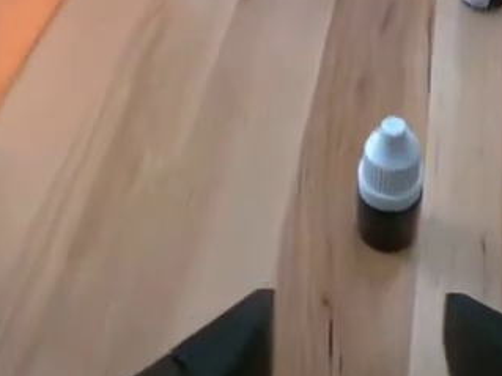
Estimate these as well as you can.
<question>Hey, how wide's the white cap at pixel (391,169)? Use a full sentence.</question>
<answer>The white cap at pixel (391,169) is roughly 15 millimeters across.</answer>
